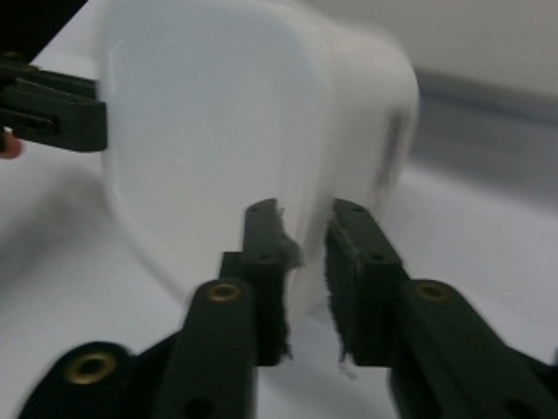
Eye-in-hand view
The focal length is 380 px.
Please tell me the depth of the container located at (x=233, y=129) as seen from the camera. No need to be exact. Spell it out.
One hundred twenty-two millimetres.
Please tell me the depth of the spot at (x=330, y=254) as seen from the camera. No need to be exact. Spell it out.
Ninety-four millimetres.
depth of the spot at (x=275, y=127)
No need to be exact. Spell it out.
One hundred six millimetres.
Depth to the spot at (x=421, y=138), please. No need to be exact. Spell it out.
One hundred ninety-five millimetres.
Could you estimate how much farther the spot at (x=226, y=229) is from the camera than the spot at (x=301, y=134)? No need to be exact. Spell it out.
Forty-three millimetres.
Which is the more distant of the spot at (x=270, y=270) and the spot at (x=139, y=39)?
The spot at (x=139, y=39).
